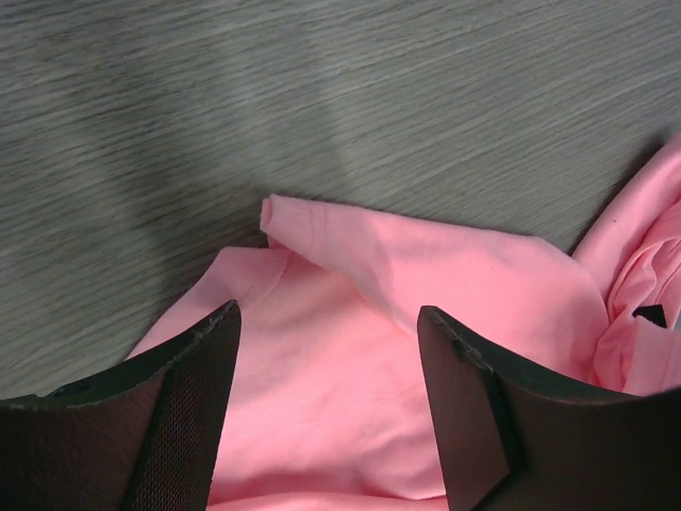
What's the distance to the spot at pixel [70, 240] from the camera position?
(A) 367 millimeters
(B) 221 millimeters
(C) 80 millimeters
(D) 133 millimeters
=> D
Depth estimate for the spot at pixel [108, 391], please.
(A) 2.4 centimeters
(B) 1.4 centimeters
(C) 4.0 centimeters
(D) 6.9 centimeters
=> D
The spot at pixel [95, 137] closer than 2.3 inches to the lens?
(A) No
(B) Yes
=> A
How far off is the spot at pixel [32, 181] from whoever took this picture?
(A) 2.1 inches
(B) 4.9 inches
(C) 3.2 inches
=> B
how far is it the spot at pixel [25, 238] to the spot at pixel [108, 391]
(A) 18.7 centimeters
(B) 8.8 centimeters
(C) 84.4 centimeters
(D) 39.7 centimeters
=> B
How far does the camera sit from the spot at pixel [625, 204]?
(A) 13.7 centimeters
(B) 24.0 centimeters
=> B
